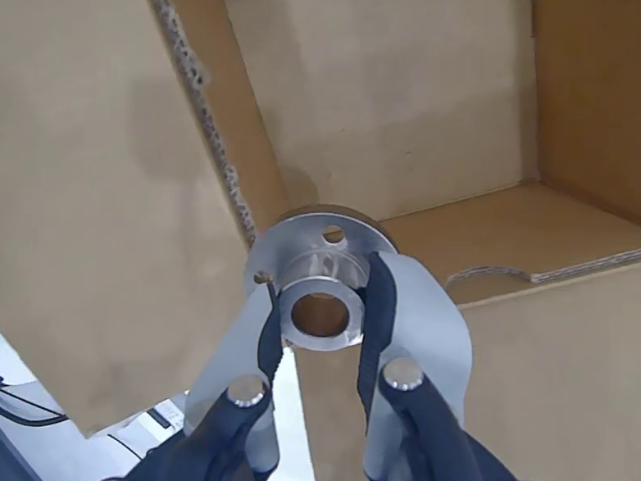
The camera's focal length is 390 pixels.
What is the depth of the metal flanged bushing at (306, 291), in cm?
12.3
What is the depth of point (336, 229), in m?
0.125
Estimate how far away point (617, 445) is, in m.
0.185
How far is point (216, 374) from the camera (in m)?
0.095
